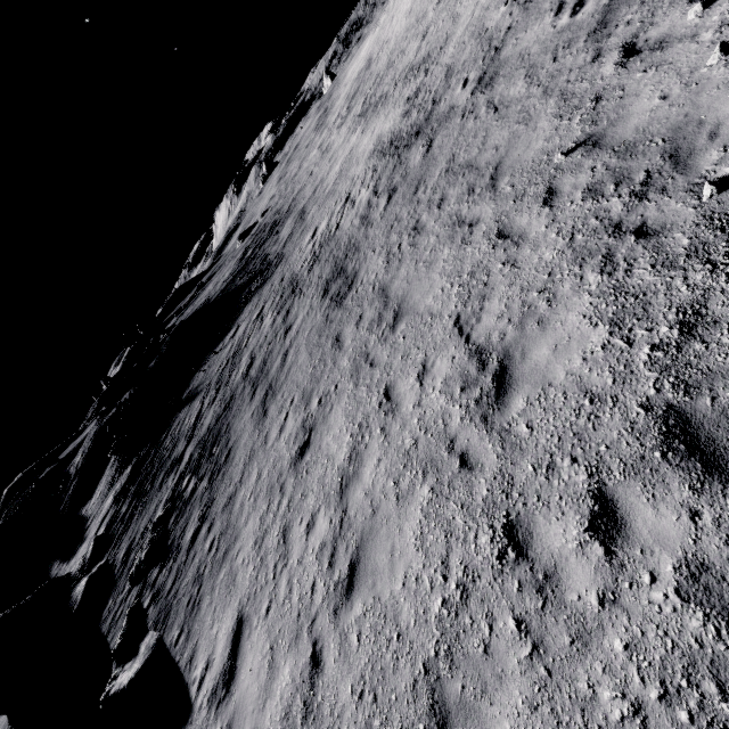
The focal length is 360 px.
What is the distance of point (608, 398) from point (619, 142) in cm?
479

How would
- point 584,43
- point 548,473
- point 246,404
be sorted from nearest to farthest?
point 548,473, point 584,43, point 246,404

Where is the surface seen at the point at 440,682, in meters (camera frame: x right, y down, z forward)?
(0.91, 3.81, 4.36)

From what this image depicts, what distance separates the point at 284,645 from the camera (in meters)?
6.78

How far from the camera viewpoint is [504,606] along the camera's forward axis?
4.22 meters

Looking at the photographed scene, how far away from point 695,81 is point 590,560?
7220 millimetres

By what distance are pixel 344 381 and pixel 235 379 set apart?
1005 cm

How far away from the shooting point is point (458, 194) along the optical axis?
9.92 m

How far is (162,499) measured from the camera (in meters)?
16.9

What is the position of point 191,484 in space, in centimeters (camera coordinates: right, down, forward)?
(-716, 499, 1512)

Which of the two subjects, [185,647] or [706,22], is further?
[185,647]

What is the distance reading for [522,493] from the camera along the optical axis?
4.69 meters

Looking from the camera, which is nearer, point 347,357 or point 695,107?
point 695,107

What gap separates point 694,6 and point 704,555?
9.01 metres

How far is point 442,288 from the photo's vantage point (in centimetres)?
837

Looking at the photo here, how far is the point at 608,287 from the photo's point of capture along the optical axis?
5.12 m

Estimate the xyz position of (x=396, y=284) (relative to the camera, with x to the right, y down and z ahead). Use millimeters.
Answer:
(913, -2258, 10250)

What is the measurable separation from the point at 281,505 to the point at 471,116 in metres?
13.1

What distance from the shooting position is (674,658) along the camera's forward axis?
304 centimetres

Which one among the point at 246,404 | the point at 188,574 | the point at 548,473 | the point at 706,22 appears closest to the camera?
the point at 548,473

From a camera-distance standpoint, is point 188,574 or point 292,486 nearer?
point 292,486

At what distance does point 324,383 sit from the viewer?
35.4ft

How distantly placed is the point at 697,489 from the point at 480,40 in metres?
18.0
